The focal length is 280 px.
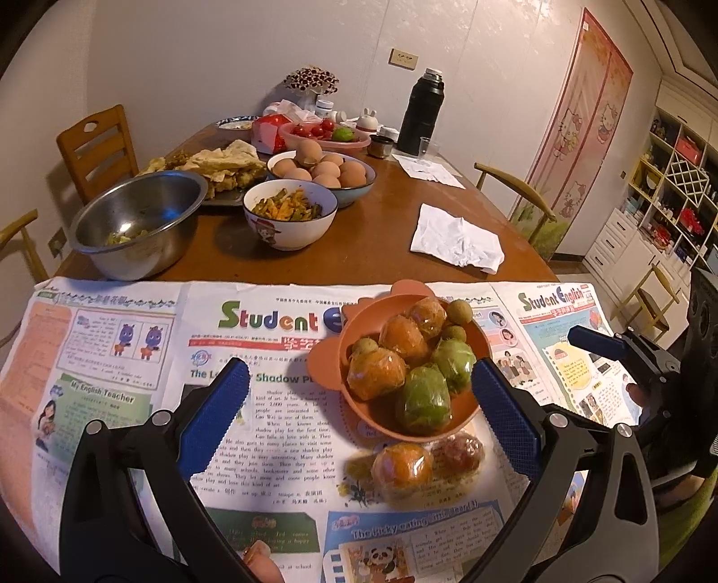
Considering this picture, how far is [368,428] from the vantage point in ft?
0.64

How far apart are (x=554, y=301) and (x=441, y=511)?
0.36 meters

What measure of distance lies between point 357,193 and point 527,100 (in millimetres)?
1410

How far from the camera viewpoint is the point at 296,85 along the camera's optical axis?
0.74 meters

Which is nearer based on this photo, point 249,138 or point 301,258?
point 301,258

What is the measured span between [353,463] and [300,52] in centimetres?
117.8

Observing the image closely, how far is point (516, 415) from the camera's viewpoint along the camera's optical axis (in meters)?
0.07

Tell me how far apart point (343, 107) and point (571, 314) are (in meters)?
1.07

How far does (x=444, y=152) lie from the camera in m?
1.21

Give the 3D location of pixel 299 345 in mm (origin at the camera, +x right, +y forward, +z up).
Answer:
(-51, 235, -52)

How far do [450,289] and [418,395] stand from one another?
0.19 m

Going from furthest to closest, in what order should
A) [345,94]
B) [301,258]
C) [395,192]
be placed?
[345,94]
[395,192]
[301,258]

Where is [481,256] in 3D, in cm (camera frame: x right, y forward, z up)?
(19.1, 39.8, 4.7)

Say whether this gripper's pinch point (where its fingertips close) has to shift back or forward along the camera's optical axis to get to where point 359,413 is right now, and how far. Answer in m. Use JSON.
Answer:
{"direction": "forward", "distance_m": 0.046}

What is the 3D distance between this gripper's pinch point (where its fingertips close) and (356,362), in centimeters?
6.8

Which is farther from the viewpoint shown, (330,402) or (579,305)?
(579,305)

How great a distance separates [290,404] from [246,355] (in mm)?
57

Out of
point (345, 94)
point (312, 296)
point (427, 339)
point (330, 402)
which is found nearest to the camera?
point (330, 402)

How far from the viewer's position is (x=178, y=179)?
29.5cm

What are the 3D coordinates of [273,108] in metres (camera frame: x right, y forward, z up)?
(-0.250, 0.663, 0.523)

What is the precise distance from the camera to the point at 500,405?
0.273 ft

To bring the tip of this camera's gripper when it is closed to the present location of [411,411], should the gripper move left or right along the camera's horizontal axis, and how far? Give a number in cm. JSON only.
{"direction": "right", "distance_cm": 3.6}

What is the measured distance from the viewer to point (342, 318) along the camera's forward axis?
0.27 m

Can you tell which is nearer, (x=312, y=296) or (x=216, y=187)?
(x=312, y=296)

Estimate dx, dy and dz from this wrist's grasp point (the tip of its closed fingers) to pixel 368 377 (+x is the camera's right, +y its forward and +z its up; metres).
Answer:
(0.007, 0.056, -0.029)

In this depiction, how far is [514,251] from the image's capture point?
0.47 meters

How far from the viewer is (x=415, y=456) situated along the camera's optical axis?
149 mm
